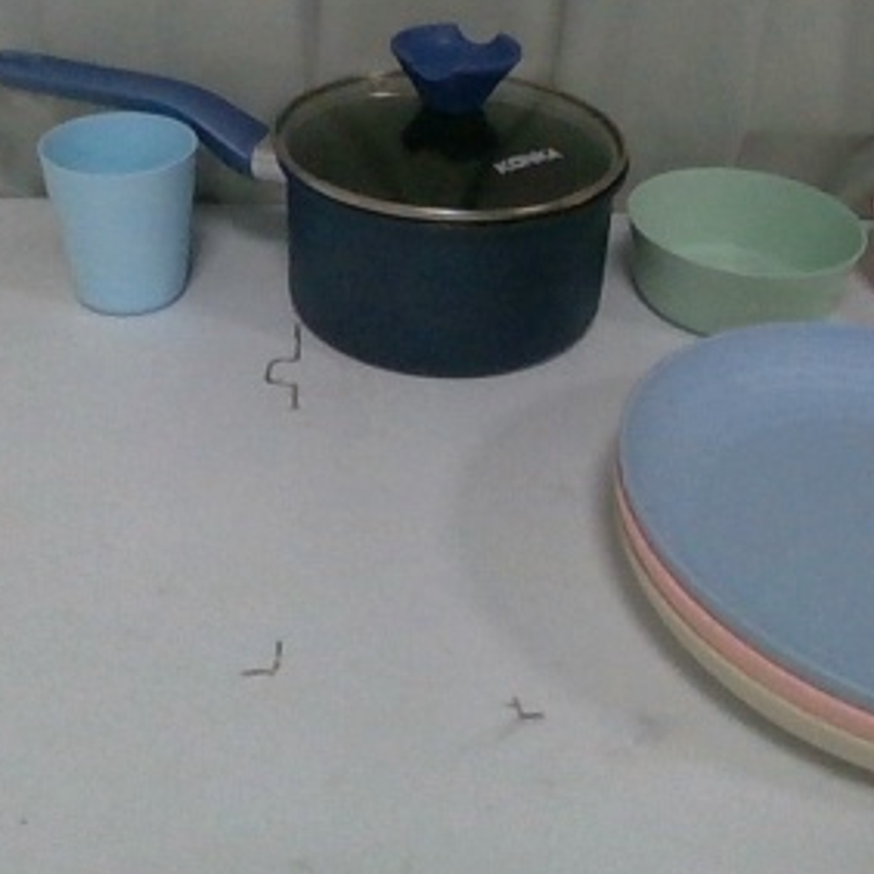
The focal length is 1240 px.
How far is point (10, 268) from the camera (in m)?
0.66
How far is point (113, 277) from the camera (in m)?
0.61
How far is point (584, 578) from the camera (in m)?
0.46
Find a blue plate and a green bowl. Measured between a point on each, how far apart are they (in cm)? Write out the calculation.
Blue plate: at (835, 481), depth ~ 50.0 cm
Green bowl: at (745, 218), depth ~ 67.5 cm
Gap in the image plane ~ 11.9 cm
Depth gap = 67.5 - 50.0 = 17.5 cm
Straight-line distance = sqrt(gap in the image plane**2 + depth gap**2) = sqrt(11.9**2 + 17.5**2) = 21.2 cm
